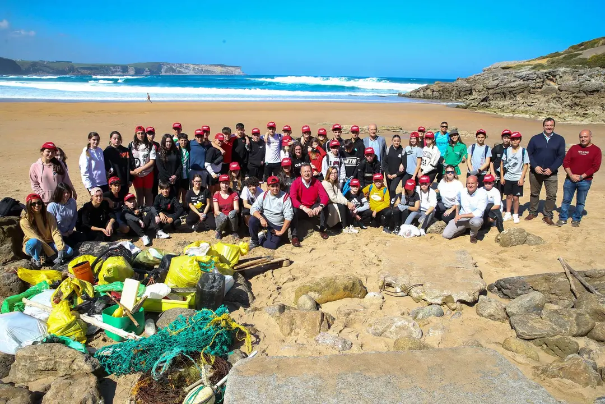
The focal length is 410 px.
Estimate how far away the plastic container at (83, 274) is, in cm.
494.1
